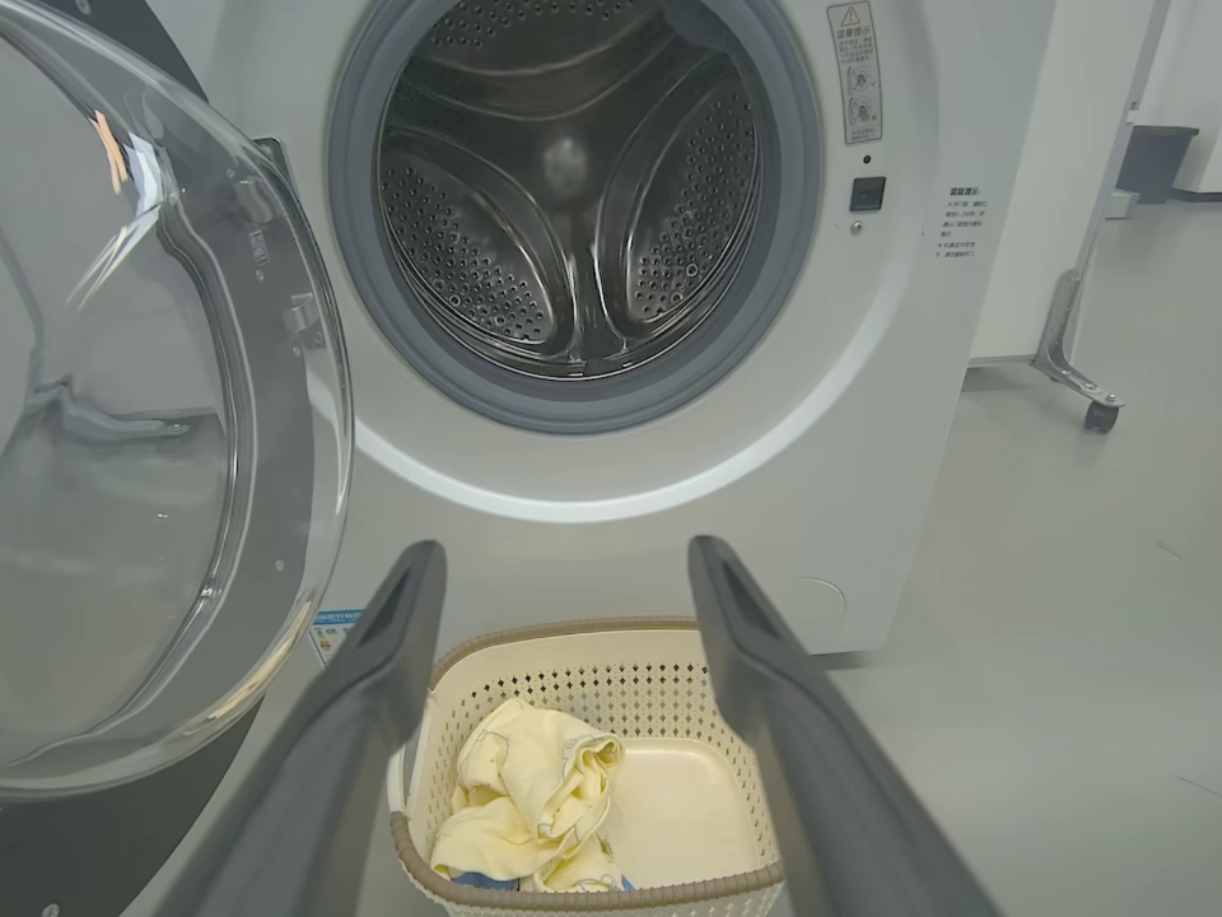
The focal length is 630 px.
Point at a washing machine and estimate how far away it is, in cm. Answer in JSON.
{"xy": [653, 201], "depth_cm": 69.4}
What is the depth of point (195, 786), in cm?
31.3
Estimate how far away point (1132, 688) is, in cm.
61.8
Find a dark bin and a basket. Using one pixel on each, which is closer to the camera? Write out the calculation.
Dark bin: pixel (1157, 144), depth ≈ 241.5 cm
Basket: pixel (614, 670), depth ≈ 57.2 cm
Depths: 57.2 < 241.5
Answer: basket
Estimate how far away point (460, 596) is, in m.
0.591
